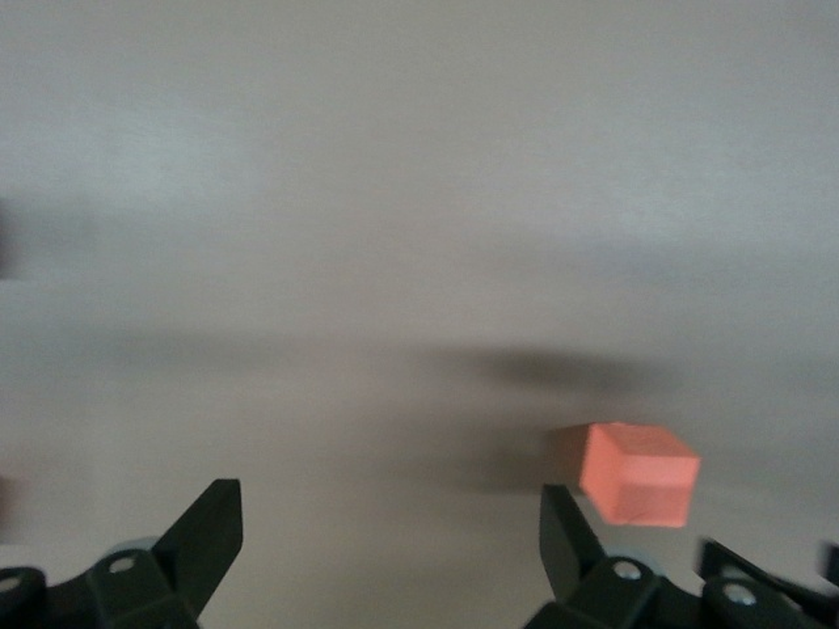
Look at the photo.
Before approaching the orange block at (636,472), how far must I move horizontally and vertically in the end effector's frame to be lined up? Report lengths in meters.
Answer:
The gripper should go 0.170 meters to the right and 0.071 meters down.
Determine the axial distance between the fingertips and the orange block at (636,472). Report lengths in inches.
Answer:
Estimated 8.3 inches.
